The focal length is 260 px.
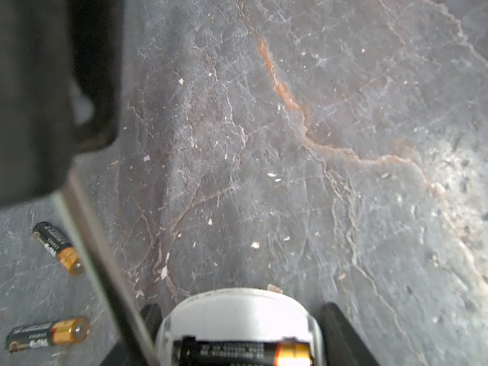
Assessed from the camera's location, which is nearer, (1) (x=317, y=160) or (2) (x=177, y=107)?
(1) (x=317, y=160)

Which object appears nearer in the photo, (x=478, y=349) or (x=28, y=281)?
(x=478, y=349)

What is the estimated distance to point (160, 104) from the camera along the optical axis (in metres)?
0.17

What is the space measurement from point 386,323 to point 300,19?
0.496 feet

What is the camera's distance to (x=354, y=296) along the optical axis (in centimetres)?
10.1

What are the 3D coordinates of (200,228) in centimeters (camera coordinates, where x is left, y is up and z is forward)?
(2.2, -2.1, 13.1)

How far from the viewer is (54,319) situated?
5.51 inches

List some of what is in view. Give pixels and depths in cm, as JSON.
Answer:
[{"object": "grey stone-patterned table", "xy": [346, 108], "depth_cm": 12.7}, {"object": "rounded white plastic remote control", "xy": [237, 310], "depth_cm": 9.1}]

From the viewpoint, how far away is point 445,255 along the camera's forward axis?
3.81 inches

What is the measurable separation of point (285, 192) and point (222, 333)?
0.06 metres

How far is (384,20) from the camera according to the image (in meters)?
0.14

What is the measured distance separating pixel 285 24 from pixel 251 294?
0.472 ft

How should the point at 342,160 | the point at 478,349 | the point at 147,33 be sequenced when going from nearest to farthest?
the point at 478,349, the point at 342,160, the point at 147,33

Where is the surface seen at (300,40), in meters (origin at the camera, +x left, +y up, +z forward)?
(-0.033, 0.077, 0.150)

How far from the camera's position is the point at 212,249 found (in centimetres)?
12.5

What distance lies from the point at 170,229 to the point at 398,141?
0.11m

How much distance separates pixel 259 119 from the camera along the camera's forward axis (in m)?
0.14

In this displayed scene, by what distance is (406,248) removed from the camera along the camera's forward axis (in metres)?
0.10
